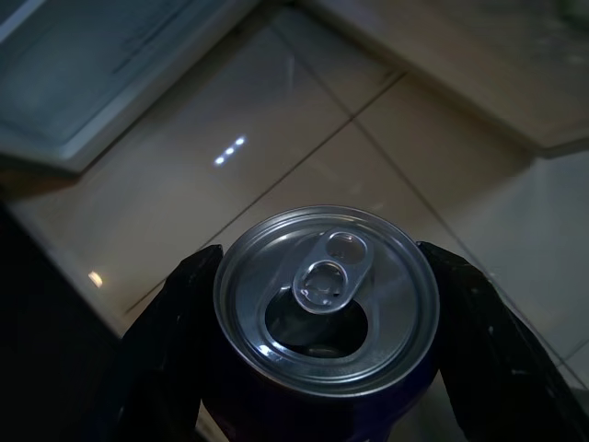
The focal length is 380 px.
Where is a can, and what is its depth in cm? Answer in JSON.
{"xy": [336, 318], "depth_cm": 8.0}
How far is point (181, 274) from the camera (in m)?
0.081
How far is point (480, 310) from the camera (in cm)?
7.0
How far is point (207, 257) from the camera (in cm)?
8.9
